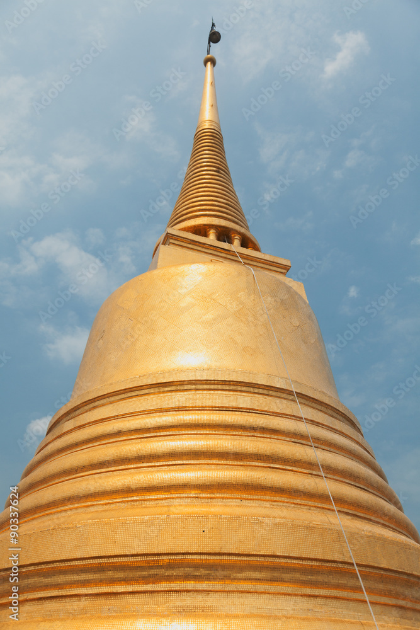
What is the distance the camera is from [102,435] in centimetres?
518

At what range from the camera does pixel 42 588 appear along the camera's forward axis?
402 cm

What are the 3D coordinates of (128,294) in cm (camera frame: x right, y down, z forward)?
(-130, -32, 725)

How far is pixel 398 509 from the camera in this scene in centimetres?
556

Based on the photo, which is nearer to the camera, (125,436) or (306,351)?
(125,436)

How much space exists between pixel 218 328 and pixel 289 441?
6.17 feet

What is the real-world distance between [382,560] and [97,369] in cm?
427

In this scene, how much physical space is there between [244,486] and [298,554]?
2.54ft

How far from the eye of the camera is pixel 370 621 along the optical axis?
12.6 feet

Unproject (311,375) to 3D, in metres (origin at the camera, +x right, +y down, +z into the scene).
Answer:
(1.46, 0.88, 6.59)

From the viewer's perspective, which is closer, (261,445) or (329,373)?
(261,445)

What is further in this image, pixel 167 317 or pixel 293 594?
pixel 167 317

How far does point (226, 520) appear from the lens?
153 inches

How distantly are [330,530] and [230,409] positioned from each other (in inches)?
65.1

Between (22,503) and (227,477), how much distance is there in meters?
2.40

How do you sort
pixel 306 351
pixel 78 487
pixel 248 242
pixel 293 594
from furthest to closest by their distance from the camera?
pixel 248 242 > pixel 306 351 > pixel 78 487 > pixel 293 594

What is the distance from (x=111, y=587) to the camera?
12.4ft

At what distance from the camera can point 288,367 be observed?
6297mm

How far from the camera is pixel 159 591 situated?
3680mm

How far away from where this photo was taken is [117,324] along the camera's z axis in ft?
22.7

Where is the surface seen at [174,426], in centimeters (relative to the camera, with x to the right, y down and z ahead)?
(-39, 121, 499)

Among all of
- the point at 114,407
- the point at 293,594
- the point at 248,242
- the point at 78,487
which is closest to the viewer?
the point at 293,594

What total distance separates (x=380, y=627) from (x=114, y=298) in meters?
5.57
